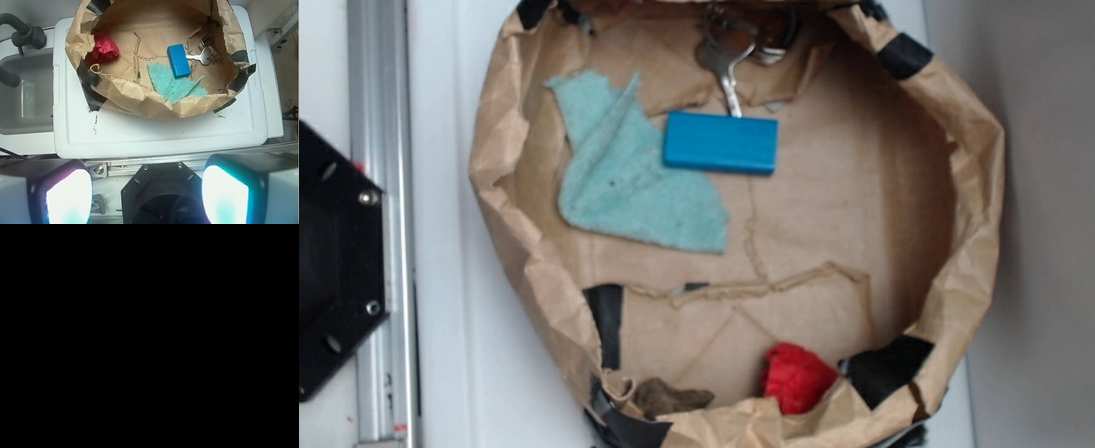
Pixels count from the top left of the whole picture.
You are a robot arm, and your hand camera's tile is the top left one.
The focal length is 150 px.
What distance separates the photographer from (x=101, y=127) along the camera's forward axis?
29.5 cm

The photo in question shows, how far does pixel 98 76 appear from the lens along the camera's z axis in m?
0.174

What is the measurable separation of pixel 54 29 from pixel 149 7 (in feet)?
0.675

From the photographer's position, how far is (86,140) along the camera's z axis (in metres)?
0.294

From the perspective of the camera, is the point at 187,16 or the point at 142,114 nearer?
the point at 142,114

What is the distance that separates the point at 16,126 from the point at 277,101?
54.1 centimetres

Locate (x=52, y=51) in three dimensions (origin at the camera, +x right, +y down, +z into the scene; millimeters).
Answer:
(-192, -136, 318)

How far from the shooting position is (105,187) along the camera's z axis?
0.944ft

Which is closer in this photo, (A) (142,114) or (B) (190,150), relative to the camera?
(A) (142,114)

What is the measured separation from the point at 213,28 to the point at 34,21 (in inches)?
14.75

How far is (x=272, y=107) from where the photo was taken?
28.5 centimetres

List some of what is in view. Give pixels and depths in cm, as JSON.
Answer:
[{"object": "white lid", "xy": [163, 135], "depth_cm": 28.8}, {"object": "basin", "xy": [25, 93], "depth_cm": 31.6}, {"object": "blue block", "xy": [179, 60], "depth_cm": 28.6}]

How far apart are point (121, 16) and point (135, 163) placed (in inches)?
11.44

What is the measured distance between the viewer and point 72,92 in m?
0.303

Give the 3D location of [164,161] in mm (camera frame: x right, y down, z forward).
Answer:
(41, 87, 283)

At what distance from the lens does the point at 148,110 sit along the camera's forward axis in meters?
0.187

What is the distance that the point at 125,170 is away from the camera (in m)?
0.286
